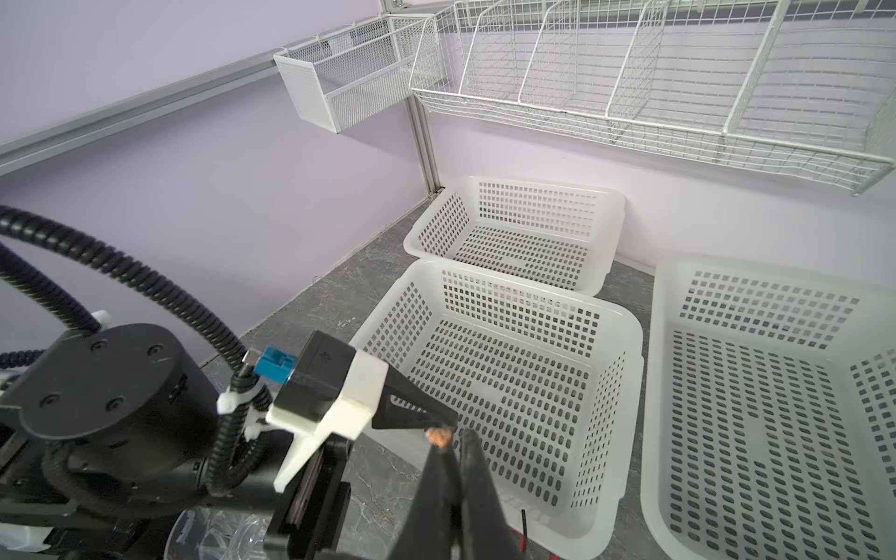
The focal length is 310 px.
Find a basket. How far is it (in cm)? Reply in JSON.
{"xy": [524, 353], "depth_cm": 49.6}
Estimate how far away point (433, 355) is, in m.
0.524
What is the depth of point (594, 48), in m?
0.464
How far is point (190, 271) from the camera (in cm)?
58.5
